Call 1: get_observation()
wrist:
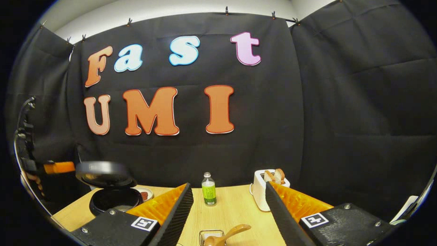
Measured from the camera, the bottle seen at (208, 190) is 63.4 centimeters away.
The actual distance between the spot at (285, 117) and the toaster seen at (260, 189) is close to 55.2 centimeters.
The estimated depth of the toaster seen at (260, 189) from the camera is 56.7 centimeters.
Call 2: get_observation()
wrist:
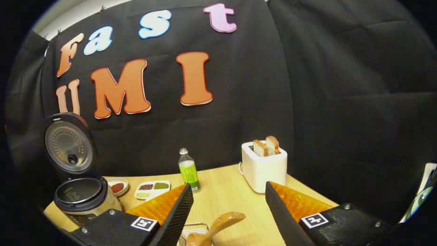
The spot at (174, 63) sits 69.8 centimeters from the camera.
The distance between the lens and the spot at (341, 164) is 53.6 centimeters.
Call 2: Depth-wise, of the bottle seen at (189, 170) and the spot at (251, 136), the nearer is the bottle seen at (189, 170).
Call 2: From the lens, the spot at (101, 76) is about 61.8 centimeters away.
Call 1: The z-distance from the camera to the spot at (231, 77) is 86.0 centimeters.
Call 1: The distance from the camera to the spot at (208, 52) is 83.5 centimeters.
